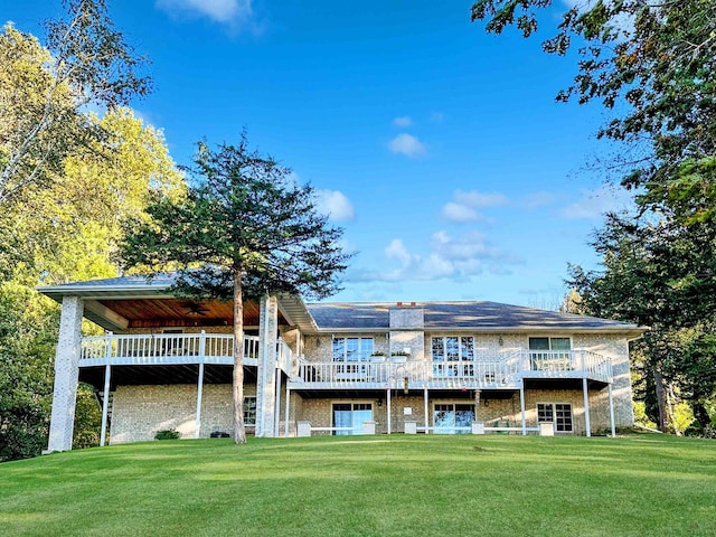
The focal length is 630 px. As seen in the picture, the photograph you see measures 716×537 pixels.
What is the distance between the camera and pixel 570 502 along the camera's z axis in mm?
7191

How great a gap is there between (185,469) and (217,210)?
7120 mm

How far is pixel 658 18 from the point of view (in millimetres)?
8625

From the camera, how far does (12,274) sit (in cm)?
2128

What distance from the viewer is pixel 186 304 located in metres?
20.4

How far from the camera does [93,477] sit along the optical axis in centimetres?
1028

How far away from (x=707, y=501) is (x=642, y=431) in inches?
727

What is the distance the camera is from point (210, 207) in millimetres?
15516

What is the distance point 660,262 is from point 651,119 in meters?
8.51

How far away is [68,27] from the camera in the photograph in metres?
18.9

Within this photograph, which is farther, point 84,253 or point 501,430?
point 84,253

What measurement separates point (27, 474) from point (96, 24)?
13.8 meters

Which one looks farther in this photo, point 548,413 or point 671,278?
point 548,413

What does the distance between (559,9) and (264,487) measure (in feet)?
25.3

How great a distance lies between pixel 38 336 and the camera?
24172mm

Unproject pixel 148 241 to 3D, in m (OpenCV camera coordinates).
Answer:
(-5.25, -0.69, 15.80)

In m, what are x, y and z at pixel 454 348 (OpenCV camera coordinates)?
(3.75, 3.10, 24.44)

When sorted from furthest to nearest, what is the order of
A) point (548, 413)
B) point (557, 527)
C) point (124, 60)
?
1. point (548, 413)
2. point (124, 60)
3. point (557, 527)

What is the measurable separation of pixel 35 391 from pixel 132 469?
1627 cm

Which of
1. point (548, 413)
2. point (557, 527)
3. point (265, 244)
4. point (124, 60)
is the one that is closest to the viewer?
point (557, 527)

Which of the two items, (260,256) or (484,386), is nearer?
(260,256)

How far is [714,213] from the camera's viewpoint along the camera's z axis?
4891mm

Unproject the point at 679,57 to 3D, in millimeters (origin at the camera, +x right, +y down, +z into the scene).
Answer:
(3721, -2440, 7305)
